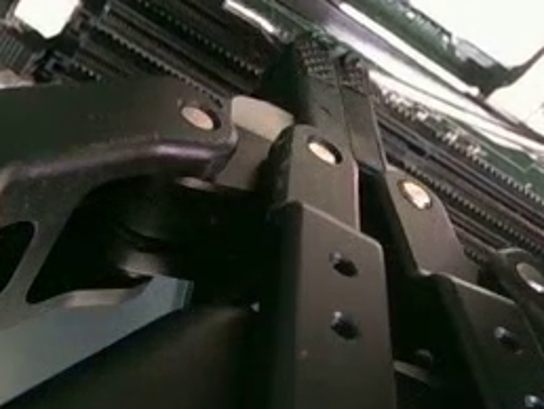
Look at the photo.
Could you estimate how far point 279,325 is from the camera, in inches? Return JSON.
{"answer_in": 3.2}
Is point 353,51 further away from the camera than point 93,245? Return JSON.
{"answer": true}
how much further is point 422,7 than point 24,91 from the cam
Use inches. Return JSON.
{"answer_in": 2.0}
